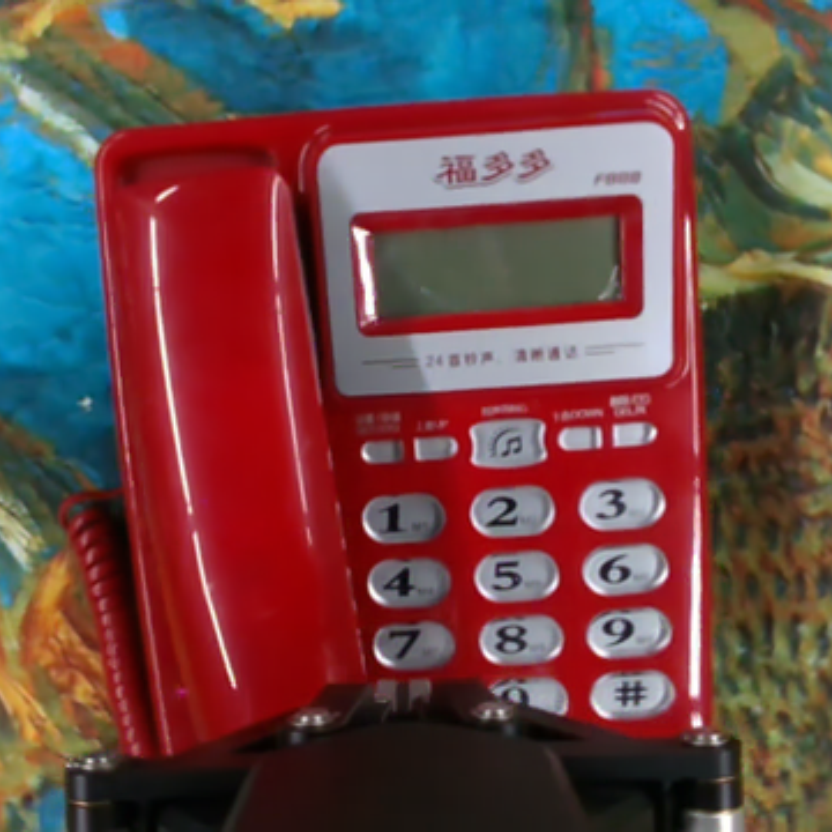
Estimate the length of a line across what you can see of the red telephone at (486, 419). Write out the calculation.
Physical size ≈ 15.8 cm
Edges: (118, 433), (700, 412)
Size in the image = sqrt((700 - 118)^2 + (433 - 412)^2) = 582 px
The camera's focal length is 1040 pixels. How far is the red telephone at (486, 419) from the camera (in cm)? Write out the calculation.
Depth = focal length * physical size / size in the image = 1040 * 15.8 / 582 = 28.2 cm
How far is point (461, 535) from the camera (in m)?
0.290
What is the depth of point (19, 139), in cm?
34.0
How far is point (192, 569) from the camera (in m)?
0.265
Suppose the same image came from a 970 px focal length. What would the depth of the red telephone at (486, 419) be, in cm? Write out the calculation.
Depth = focal length * physical size / size in the image = 970 * 15.8 / 582 = 26.3 cm
